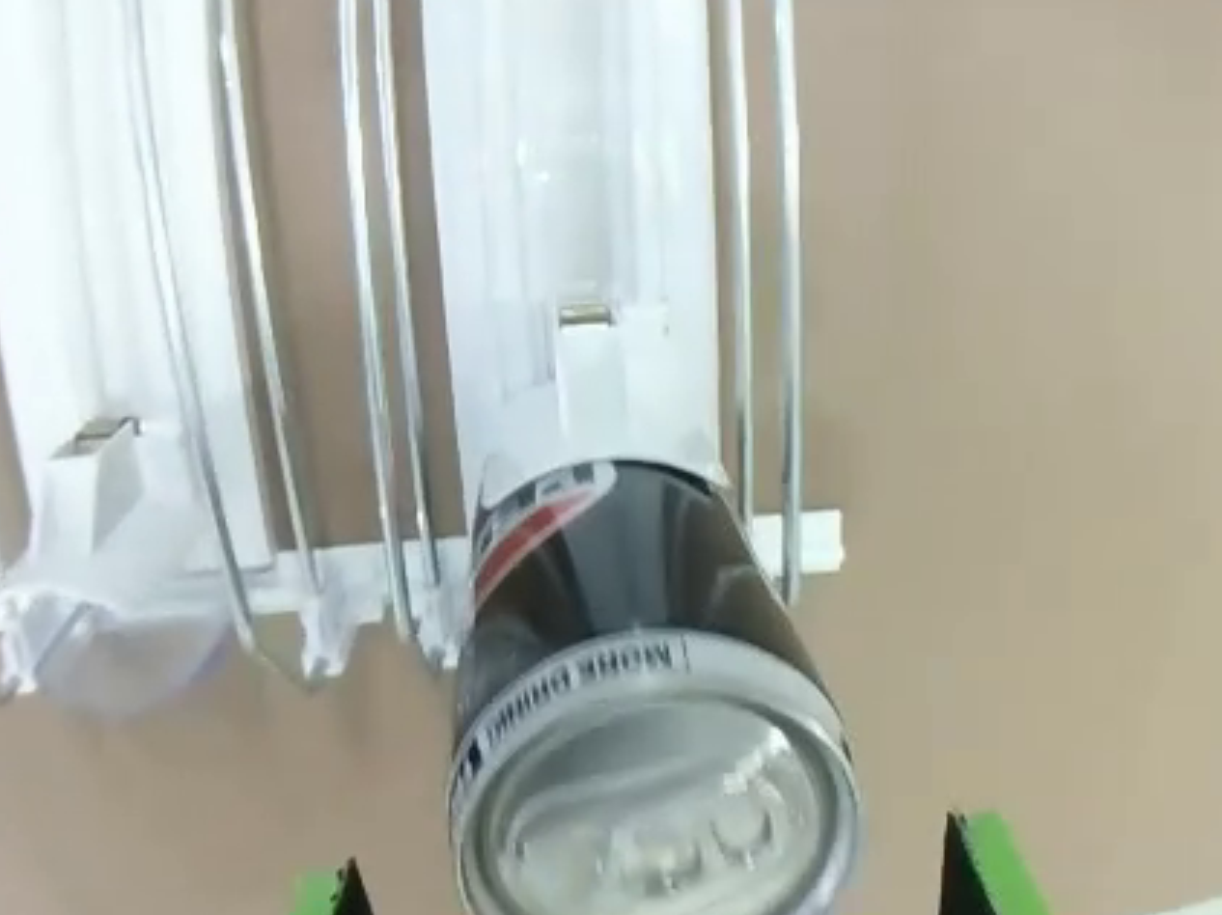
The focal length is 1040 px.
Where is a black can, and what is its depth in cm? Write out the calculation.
Location: (650, 794)
Edges: (456, 726), (841, 726)
Size in the image = 841 - 456 = 385 px
True size: about 5.0 cm
Distance from the camera = focal length * true size / size in the image = 1040 * 5.0 / 385 = 13.5 cm
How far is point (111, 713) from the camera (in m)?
0.28
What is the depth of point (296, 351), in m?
0.24
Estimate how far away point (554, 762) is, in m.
0.13
